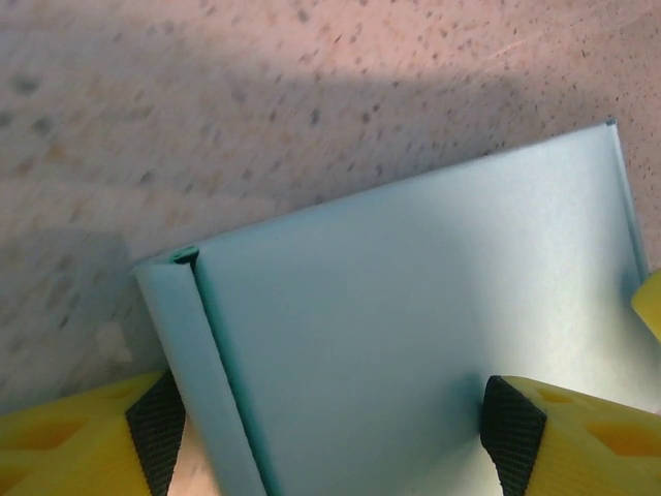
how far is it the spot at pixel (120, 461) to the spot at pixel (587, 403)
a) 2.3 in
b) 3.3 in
b

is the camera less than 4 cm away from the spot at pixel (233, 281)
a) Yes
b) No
b

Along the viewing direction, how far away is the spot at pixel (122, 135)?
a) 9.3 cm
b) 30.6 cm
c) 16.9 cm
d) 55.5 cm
a

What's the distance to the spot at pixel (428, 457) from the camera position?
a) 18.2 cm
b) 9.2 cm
b

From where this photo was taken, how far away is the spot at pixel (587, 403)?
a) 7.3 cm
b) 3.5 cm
a

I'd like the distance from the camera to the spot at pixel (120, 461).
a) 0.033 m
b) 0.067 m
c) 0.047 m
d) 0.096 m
b

